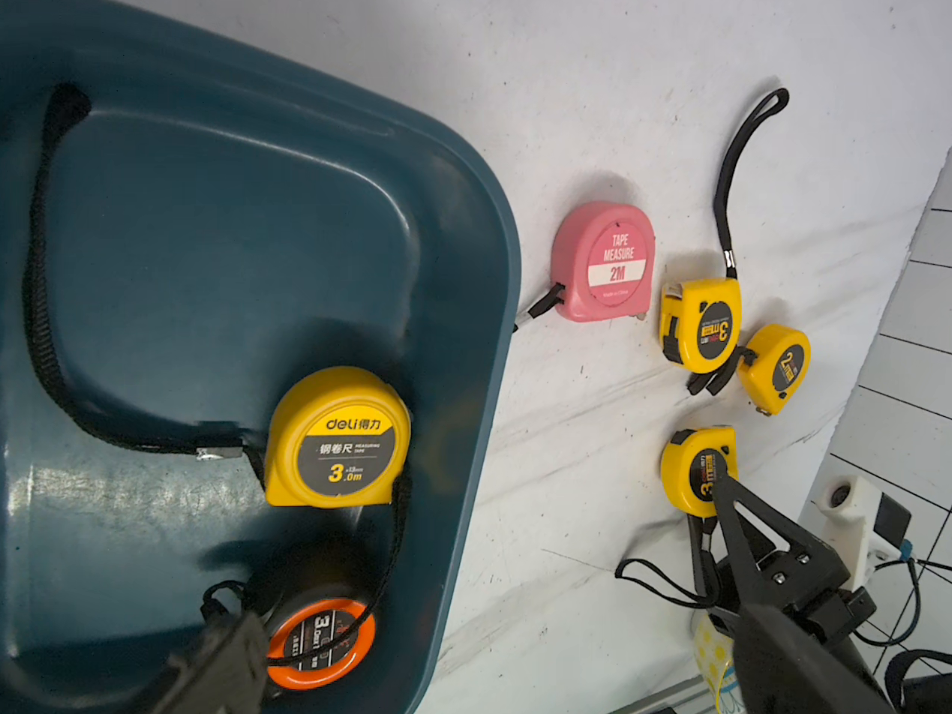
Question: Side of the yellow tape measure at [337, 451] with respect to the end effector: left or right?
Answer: left

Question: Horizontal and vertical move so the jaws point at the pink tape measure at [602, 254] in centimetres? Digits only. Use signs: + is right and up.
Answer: [6.4, 1.0]

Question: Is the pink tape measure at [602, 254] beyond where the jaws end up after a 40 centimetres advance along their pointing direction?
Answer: no

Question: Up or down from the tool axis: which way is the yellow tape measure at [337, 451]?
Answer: down

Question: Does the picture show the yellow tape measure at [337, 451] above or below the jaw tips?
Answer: above

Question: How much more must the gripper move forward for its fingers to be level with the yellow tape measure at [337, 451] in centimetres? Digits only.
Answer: 9.9

